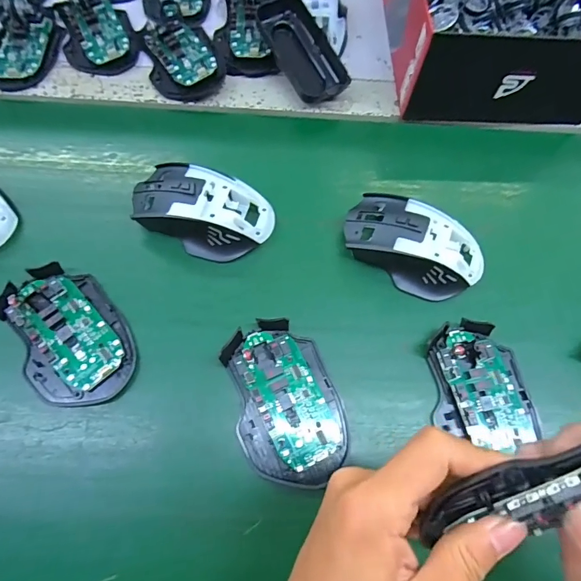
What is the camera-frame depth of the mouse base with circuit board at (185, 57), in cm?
41.6
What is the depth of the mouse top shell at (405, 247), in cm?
33.1
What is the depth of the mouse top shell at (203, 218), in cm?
33.5
